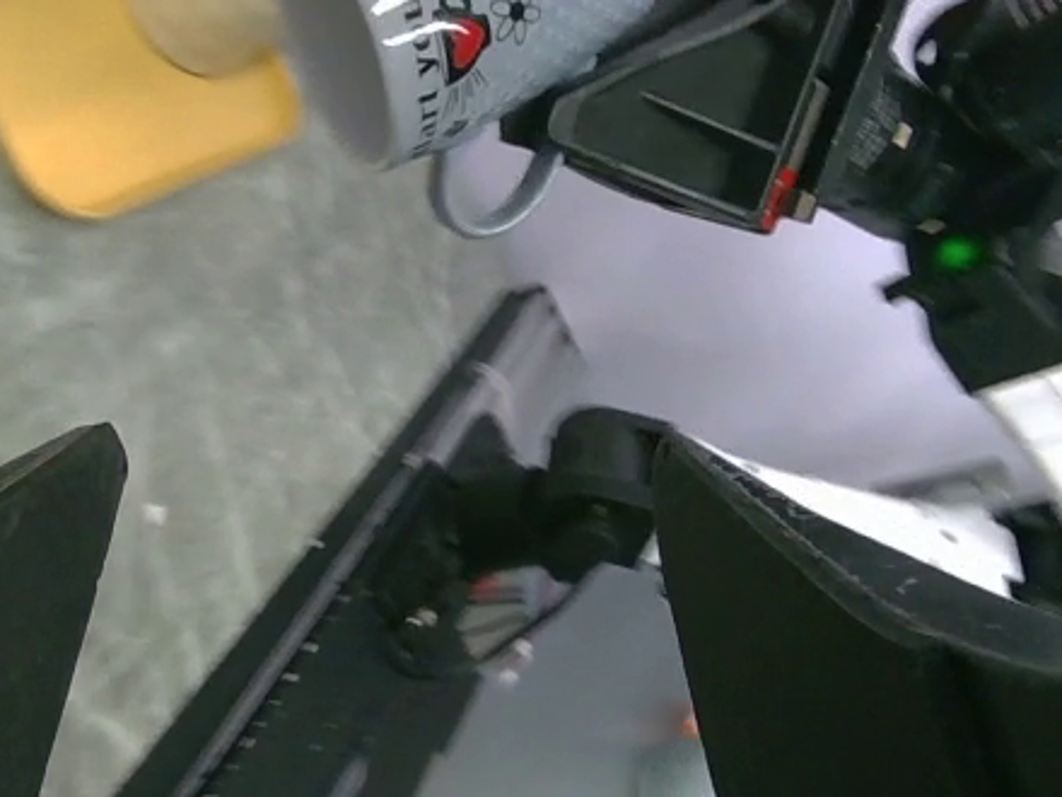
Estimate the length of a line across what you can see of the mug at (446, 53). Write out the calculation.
Actual size: about 8.7 cm
Edges: (296, 73), (621, 31)
Size in the image = sqrt((621 - 296)^2 + (73 - 31)^2) = 328 px
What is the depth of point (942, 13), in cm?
32.5
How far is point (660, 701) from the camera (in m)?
0.82
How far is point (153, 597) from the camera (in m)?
0.41
